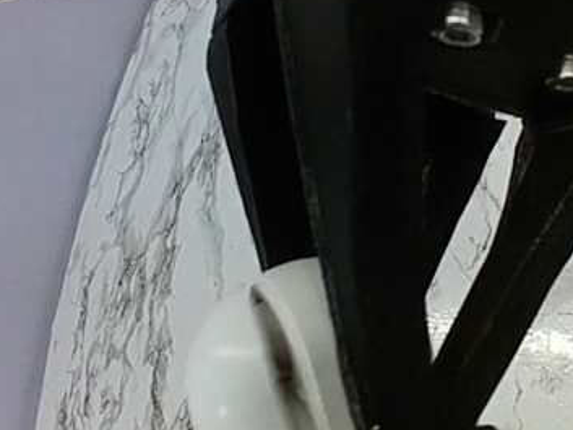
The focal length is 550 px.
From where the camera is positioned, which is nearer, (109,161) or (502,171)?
(502,171)

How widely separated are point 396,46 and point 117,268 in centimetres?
53.6

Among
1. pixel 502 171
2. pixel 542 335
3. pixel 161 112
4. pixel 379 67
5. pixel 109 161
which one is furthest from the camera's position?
pixel 109 161

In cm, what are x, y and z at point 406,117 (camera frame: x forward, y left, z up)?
(6.4, -1.4, 1.2)

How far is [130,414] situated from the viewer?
48.0cm

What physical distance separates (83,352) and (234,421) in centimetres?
54.0

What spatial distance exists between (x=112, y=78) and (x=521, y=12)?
2.273 feet

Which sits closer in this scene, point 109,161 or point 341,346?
point 341,346

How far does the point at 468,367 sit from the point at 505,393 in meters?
0.227

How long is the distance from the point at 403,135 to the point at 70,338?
0.603m

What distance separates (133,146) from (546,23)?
584 mm

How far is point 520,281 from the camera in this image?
7.8cm

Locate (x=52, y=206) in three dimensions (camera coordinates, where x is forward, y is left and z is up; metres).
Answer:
(0.638, 0.289, 0.006)

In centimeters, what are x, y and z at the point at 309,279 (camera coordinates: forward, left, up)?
(8.1, -0.3, -1.0)

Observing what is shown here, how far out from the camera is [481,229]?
0.310 meters

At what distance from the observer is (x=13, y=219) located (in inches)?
23.75

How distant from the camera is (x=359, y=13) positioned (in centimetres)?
5.9

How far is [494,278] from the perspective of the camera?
0.080 m

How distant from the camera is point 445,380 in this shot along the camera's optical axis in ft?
0.249

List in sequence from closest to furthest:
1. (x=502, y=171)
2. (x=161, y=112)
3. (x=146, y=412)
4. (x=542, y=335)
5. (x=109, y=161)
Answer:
(x=542, y=335) → (x=502, y=171) → (x=146, y=412) → (x=161, y=112) → (x=109, y=161)

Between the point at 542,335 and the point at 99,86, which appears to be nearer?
the point at 542,335

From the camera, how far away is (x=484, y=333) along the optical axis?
77mm

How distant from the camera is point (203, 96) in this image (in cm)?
54.2
